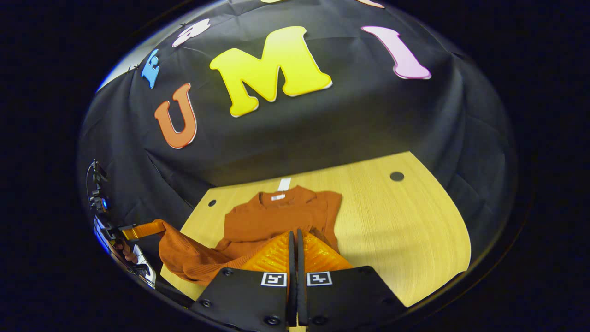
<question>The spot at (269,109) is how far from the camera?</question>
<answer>17.4 inches.</answer>
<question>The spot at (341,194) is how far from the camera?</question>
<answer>18.0 inches.</answer>
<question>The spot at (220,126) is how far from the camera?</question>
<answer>19.6 inches.</answer>
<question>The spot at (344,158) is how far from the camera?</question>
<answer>23.1 inches.</answer>
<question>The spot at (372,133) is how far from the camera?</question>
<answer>19.1 inches.</answer>
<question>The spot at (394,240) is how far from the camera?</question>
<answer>10.6 inches.</answer>
